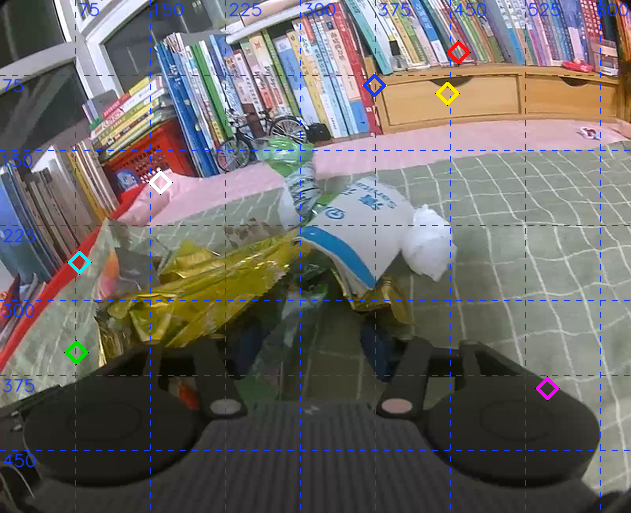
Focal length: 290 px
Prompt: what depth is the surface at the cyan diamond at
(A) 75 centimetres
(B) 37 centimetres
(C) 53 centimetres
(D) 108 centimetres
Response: B

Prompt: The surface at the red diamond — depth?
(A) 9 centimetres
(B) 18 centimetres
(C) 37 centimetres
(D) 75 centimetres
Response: C

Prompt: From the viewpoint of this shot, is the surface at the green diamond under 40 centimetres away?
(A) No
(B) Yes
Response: B

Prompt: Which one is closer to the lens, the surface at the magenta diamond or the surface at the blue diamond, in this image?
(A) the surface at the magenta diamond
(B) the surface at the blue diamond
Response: A

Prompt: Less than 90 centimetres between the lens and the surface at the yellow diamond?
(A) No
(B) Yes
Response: B

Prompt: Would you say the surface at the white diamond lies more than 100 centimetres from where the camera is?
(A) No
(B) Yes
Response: A

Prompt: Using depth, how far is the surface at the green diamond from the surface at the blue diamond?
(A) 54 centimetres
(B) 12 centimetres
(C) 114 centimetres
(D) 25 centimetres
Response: A

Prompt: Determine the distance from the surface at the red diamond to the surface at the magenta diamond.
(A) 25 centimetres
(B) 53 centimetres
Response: B

